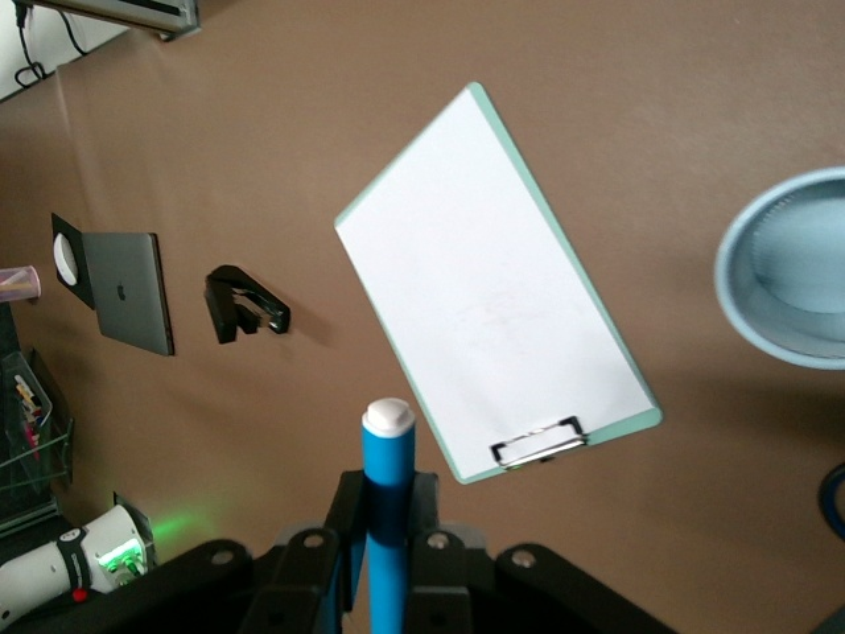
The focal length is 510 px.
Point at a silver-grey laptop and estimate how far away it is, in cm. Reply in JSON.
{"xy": [124, 264], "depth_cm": 91.1}
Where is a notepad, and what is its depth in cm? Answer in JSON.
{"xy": [523, 375], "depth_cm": 44.3}
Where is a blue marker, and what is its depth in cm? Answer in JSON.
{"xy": [388, 422], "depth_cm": 14.9}
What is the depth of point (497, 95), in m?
0.41
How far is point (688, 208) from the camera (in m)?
0.34
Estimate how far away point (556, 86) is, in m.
0.38
